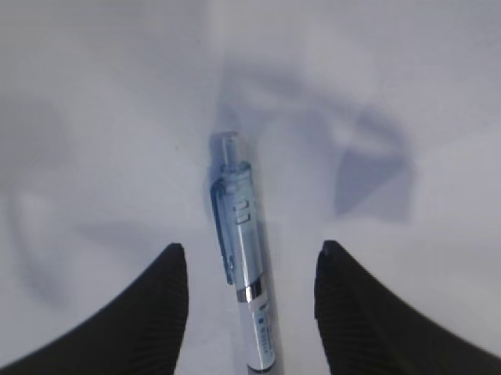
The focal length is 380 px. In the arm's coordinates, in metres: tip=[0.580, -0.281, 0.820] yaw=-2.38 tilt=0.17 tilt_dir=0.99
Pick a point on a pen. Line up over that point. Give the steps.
Pen: at (232, 193)
Where the gripper would land: (254, 228)
Offset right in the picture ≈ -0.007 m
Offset up in the picture ≈ 0.013 m
Picture right, in the arm's axes = (cos(yaw), sin(yaw)) = (cos(-2.38), sin(-2.38)) = (-0.724, -0.690)
Picture up, in the arm's axes = (-sin(yaw), cos(yaw)) = (0.690, -0.724)
Move = offset right * picture right + offset up * picture up = -0.007 * (-0.724, -0.690) + 0.013 * (0.690, -0.724) = (0.014, -0.005) m
Goal = tip + move = (0.580, -0.281) + (0.014, -0.005) = (0.594, -0.286) m
Distance to move = sqrt(0.014^2 + (-0.005)^2) = 0.015 m
Lined up before the move (within 0.02 m)? 0.015 < 0.02, so yes
